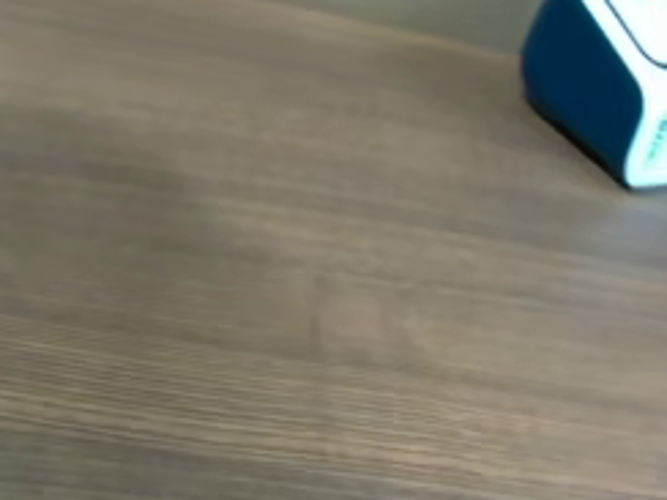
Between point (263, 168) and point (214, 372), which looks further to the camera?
point (263, 168)

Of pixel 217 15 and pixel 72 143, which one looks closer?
pixel 72 143

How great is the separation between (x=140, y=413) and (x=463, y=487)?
0.110 meters

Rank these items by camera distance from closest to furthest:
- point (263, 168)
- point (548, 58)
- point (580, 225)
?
point (263, 168), point (580, 225), point (548, 58)

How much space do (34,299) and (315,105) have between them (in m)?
0.225

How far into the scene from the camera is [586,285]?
1.397 ft

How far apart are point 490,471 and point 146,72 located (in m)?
0.275

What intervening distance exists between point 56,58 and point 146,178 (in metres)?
0.110

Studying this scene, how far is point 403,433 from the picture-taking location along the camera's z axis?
12.46 inches

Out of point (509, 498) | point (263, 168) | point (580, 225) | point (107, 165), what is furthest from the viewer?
point (580, 225)

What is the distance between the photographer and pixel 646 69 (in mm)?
489

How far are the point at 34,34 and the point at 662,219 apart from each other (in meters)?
0.353

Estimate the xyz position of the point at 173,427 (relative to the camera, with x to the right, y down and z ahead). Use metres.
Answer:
(-0.053, 0.058, 0.286)

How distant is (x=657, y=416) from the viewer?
1.204 feet

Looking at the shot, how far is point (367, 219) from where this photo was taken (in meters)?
0.416

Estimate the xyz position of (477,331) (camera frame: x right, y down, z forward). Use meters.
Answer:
(0.057, 0.034, 0.375)

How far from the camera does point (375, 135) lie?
1.585ft

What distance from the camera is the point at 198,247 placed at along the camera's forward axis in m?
0.362

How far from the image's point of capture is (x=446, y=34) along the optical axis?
24.49 inches

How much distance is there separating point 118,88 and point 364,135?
0.434 ft

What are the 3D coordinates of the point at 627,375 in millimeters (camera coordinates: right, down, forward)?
(119, 51, 382)

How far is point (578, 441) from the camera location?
0.341 metres

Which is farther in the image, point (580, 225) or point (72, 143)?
point (580, 225)
